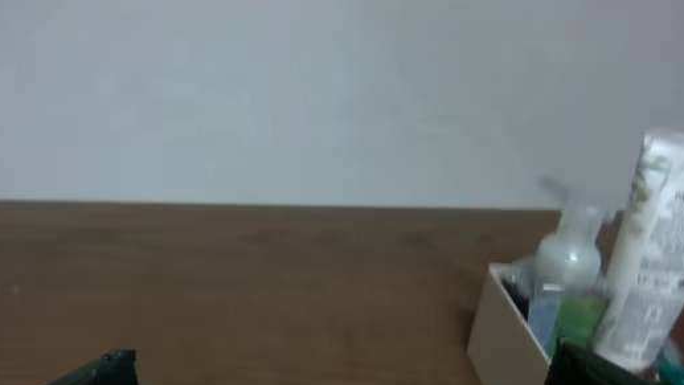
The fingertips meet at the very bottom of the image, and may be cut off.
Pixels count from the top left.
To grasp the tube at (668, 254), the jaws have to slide right.
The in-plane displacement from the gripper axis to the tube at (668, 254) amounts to 9.2 in to the right and 3.3 in down.
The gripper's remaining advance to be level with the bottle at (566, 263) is 7.3 in.
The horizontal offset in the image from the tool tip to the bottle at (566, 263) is 6.4 in to the right.
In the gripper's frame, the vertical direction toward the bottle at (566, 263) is down.
